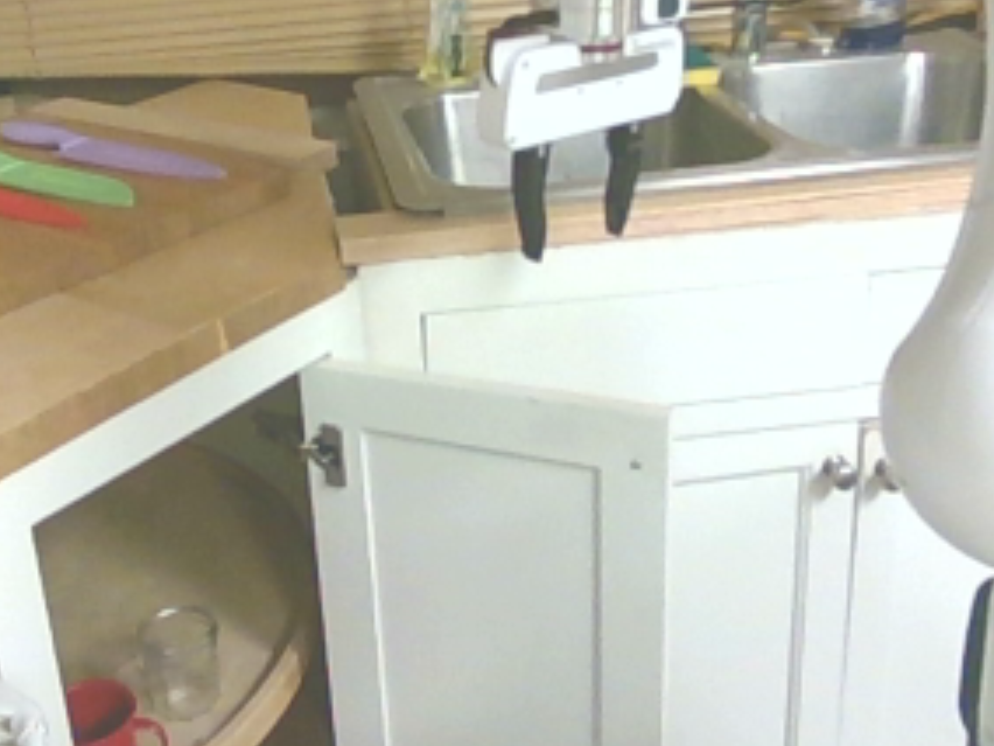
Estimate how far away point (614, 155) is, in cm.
112.8
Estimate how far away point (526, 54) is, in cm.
101.2
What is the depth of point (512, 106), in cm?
101.7
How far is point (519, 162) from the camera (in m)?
1.071
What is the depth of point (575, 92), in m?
1.054
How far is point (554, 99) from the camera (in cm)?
104.2
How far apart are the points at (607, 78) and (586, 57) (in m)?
0.036
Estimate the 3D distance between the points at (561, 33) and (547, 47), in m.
0.019
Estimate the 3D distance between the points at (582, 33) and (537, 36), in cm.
3.4
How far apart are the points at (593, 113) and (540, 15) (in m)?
0.092
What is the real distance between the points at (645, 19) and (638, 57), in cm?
4.9
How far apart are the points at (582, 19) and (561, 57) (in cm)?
3.2
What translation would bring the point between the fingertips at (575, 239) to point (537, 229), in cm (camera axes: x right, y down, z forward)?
-3.6, -0.8, -4.2
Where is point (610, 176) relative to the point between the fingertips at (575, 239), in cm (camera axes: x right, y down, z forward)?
3.0, -5.2, 0.8
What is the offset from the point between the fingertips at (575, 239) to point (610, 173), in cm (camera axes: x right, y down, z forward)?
3.0, -5.5, 0.7
